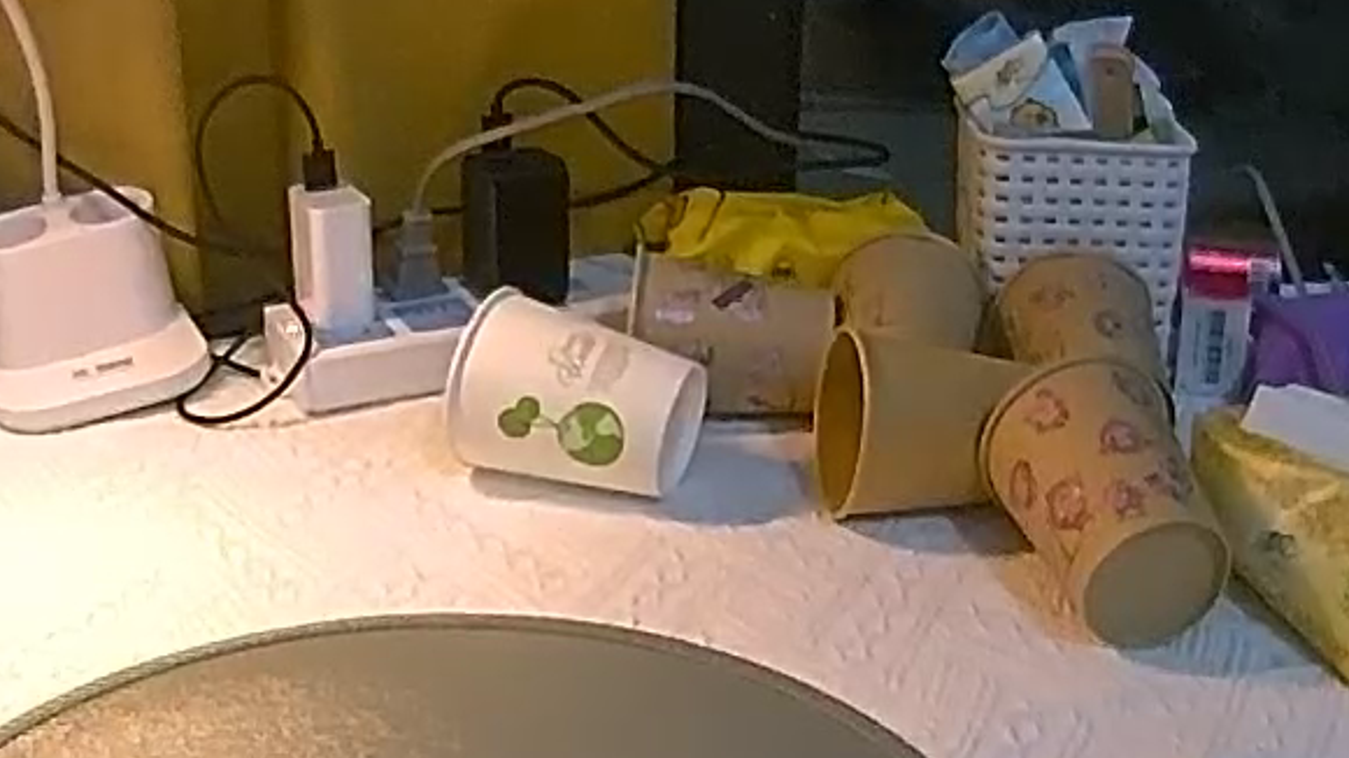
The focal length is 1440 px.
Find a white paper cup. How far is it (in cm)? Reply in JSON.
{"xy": [557, 391], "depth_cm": 52.3}
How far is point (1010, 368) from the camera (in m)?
0.514
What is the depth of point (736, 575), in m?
0.493
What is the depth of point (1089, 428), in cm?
44.9
